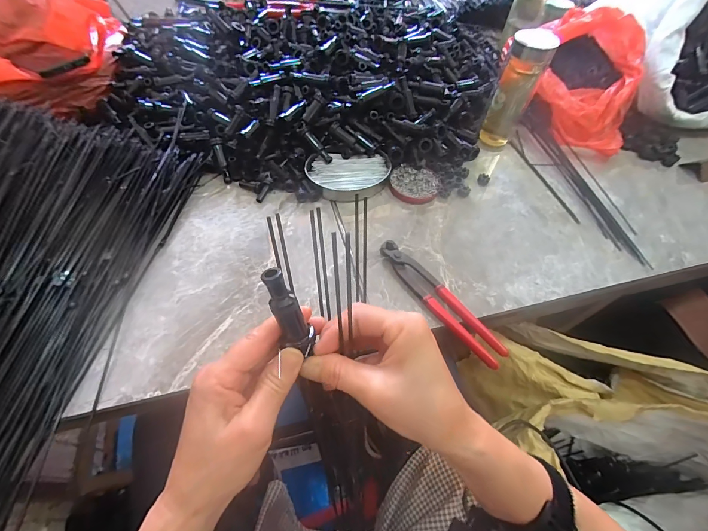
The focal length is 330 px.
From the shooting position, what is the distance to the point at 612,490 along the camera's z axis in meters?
0.538

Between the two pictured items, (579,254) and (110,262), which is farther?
(579,254)

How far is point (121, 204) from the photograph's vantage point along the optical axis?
41.8 centimetres

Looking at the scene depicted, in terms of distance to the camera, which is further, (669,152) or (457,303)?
(669,152)

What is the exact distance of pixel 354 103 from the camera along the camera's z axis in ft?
1.756

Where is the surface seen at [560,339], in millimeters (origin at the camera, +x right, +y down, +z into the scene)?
(336, 120, 539)

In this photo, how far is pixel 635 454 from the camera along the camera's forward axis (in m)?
0.564

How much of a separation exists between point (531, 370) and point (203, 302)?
1.647 feet

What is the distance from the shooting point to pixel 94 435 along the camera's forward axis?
0.831 metres

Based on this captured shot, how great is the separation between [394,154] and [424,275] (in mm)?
213

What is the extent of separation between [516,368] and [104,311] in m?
0.576

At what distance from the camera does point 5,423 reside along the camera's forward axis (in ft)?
0.981

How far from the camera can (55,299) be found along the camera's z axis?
348 mm

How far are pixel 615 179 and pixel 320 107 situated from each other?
0.527 meters

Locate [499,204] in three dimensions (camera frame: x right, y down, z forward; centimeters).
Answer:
(23.5, -9.8, 53.5)

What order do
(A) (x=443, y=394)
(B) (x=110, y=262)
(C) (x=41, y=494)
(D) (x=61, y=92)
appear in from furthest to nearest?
(C) (x=41, y=494) → (D) (x=61, y=92) → (B) (x=110, y=262) → (A) (x=443, y=394)

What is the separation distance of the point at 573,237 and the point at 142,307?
23.60 inches

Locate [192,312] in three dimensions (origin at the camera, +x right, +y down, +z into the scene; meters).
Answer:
(-0.192, 0.056, 0.394)

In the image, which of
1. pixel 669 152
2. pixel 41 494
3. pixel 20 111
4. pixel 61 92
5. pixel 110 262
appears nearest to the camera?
pixel 110 262

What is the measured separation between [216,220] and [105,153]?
0.157 metres

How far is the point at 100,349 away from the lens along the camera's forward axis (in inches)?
14.07

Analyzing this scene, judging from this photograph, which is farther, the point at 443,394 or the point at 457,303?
the point at 457,303

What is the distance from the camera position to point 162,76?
567 millimetres
